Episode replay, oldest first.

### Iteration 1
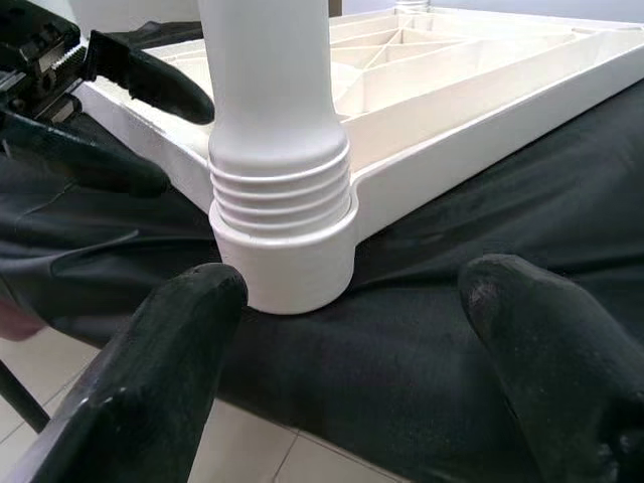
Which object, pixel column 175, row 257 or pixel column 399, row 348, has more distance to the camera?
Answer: pixel column 175, row 257

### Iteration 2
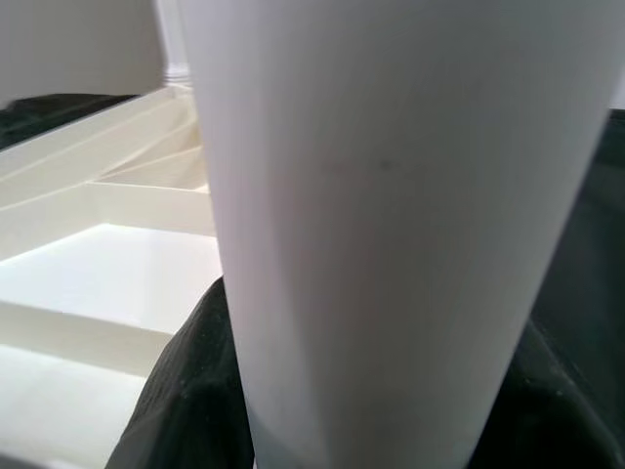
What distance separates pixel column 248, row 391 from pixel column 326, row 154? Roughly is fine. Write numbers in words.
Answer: four centimetres

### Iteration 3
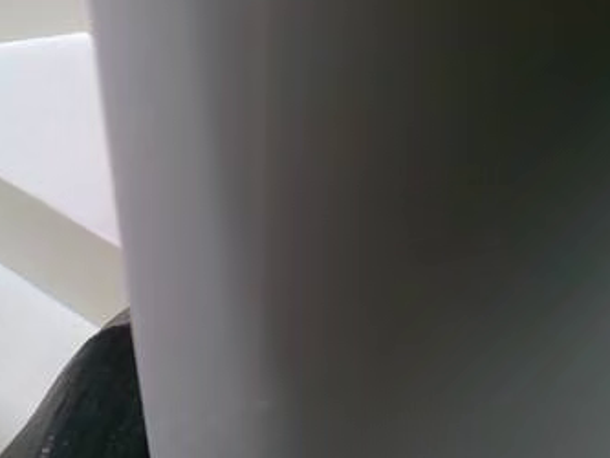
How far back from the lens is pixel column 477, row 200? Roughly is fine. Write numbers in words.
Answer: five centimetres

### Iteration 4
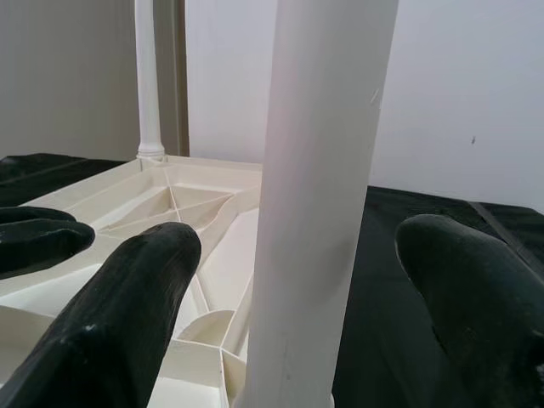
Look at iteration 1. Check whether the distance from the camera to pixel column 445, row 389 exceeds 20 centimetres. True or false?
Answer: false
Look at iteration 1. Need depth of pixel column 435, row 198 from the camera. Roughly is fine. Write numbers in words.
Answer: twenty-two centimetres
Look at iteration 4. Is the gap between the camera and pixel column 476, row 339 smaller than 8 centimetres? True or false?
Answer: true
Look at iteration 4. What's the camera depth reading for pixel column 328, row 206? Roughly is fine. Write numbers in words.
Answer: nine centimetres
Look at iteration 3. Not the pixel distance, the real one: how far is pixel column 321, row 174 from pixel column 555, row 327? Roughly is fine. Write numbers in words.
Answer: two centimetres
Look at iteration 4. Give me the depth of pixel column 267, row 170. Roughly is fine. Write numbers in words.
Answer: ten centimetres
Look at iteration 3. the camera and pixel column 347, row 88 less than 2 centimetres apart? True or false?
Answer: false
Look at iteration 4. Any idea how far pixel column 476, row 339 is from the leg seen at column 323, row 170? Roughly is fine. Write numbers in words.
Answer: five centimetres
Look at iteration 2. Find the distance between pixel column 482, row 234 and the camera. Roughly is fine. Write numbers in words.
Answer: five centimetres
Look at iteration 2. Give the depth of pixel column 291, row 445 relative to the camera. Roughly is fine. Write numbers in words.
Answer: six centimetres
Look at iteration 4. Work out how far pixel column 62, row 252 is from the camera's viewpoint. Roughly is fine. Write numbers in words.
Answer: eighteen centimetres
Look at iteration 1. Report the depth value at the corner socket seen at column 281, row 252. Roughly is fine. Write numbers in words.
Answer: fourteen centimetres
